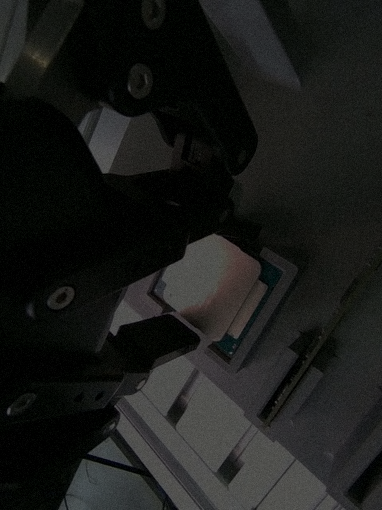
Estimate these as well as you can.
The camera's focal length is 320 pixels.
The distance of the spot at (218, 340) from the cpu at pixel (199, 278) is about 2.9 cm.
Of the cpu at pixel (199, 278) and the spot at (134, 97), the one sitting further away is the cpu at pixel (199, 278).
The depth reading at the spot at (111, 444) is 117.7 cm.
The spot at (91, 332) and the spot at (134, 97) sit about 6.1 cm from each other.
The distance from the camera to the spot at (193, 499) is 17.3 cm.
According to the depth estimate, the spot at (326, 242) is 13.2 cm from the camera.
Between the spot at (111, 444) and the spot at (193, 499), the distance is 120.0 cm.
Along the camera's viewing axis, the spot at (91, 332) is 8.7 cm out.
